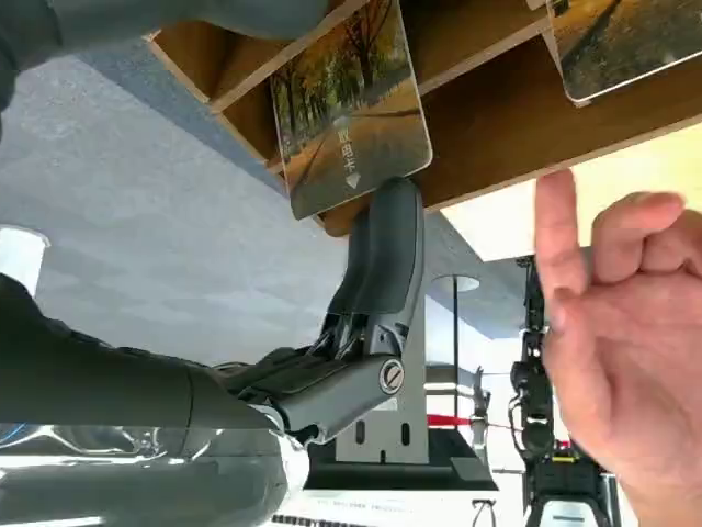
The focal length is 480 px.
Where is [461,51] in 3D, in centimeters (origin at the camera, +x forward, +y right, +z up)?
(10.9, 2.6, 5.0)

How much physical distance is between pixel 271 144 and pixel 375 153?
0.053 m

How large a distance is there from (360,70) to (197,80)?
0.153 feet

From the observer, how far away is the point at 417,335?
116.6 centimetres

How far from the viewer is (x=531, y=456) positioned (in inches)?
67.84

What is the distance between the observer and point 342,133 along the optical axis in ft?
0.429

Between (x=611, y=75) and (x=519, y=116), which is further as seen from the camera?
(x=519, y=116)

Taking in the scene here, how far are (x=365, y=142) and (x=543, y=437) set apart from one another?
74.83 inches

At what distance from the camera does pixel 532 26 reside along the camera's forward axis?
96 mm

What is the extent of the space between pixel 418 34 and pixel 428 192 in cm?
4.3

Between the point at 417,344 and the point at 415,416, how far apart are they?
0.175 m

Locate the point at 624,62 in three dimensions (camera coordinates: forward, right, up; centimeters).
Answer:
(8.2, 5.0, 3.7)

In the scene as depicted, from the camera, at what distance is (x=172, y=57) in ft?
0.425

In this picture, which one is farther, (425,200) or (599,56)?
(425,200)

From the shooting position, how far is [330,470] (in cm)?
105.0

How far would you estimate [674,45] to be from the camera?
0.253 feet

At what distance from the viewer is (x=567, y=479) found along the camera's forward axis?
162.4cm

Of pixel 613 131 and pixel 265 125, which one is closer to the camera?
pixel 613 131

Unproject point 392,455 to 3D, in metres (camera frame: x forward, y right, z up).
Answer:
(1.034, 0.092, -0.421)

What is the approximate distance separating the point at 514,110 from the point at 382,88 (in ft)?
0.128

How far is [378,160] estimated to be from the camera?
123 millimetres
